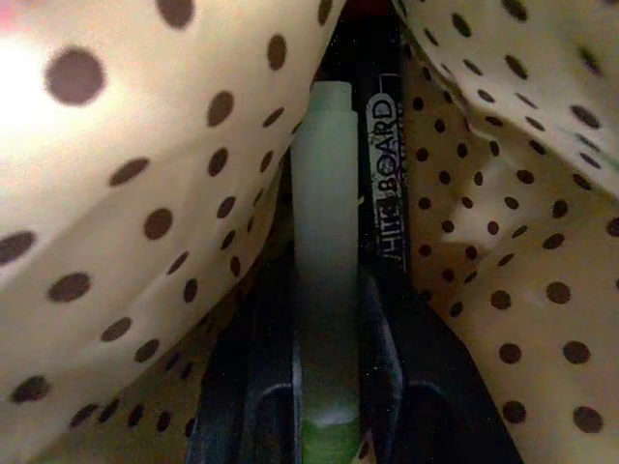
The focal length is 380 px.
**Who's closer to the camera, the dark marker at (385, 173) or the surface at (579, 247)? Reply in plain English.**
Comparing the dark marker at (385, 173) with the surface at (579, 247), the nearer to the camera is the surface at (579, 247).

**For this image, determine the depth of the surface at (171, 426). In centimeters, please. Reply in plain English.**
Relative to the camera, the surface at (171, 426) sits at a depth of 8.3 cm.

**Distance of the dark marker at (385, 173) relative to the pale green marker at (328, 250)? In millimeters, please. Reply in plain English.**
From the pale green marker at (328, 250) to the dark marker at (385, 173) it is 32 mm.

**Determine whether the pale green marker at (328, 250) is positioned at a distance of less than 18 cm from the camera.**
Yes

